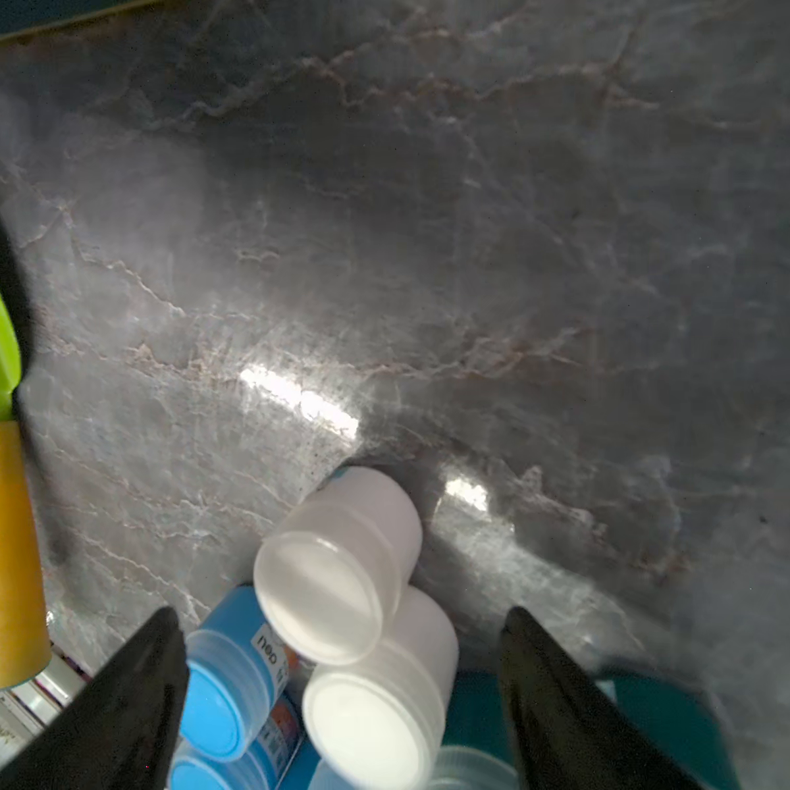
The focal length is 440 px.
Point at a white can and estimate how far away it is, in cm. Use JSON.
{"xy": [335, 563], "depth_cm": 9.7}
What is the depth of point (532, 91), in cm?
8.8
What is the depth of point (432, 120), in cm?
9.7
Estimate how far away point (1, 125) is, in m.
0.154
